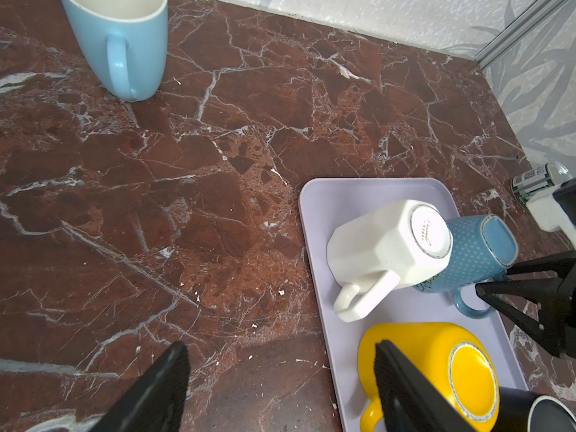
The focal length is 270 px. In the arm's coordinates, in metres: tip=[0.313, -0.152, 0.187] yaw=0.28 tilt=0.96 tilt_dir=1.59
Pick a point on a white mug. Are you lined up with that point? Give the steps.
White mug: at (387, 250)
Where the gripper would land, going straight down: (211, 347)
Offset right in the image ≈ 0.133 m
Offset up in the image ≈ 0.072 m
Image right, in the arm's axes = (cos(yaw), sin(yaw)) = (cos(0.28), sin(0.28)) = (0.961, 0.276)
Image up, in the arm's axes = (-sin(yaw), cos(yaw)) = (-0.276, 0.961)
Move = offset right × image right + offset up × image up = 0.133 × (0.961, 0.276) + 0.072 × (-0.276, 0.961) = (0.108, 0.106) m
Goal = tip + move = (0.313, -0.152) + (0.108, 0.106) = (0.421, -0.046) m
Length of the move = √(0.108² + 0.106²) = 0.151 m
Lined up (within 0.02 m)? 0.151 ≥ 0.02, so no
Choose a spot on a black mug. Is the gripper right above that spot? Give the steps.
Black mug: at (535, 418)
Where the gripper would land, going straight down: (211, 347)
Offset right in the image ≈ 0.254 m
Offset up in the image ≈ -0.051 m
Image right, in the arm's axes = (cos(yaw), sin(yaw)) = (cos(0.28), sin(0.28)) = (0.961, 0.276)
Image up, in the arm's axes = (-sin(yaw), cos(yaw)) = (-0.276, 0.961)
Move = offset right × image right + offset up × image up = 0.254 × (0.961, 0.276) + (-0.051) × (-0.276, 0.961) = (0.258, 0.021) m
Goal = tip + move = (0.313, -0.152) + (0.258, 0.021) = (0.571, -0.131) m
Length of the move = √(0.258² + 0.021²) = 0.259 m
Lined up (within 0.02 m)? 0.259 ≥ 0.02, so no
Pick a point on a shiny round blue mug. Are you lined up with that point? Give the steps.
Shiny round blue mug: at (485, 246)
Where the gripper would land, going straight down: (211, 347)
Offset right in the image ≈ 0.242 m
Offset up in the image ≈ 0.082 m
Image right, in the arm's axes = (cos(yaw), sin(yaw)) = (cos(0.28), sin(0.28)) = (0.961, 0.276)
Image up, in the arm's axes = (-sin(yaw), cos(yaw)) = (-0.276, 0.961)
Move = offset right × image right + offset up × image up = 0.242 × (0.961, 0.276) + 0.082 × (-0.276, 0.961) = (0.210, 0.146) m
Goal = tip + move = (0.313, -0.152) + (0.210, 0.146) = (0.523, -0.006) m
Length of the move = √(0.210² + 0.146²) = 0.256 m
Lined up (within 0.02 m)? 0.256 ≥ 0.02, so no
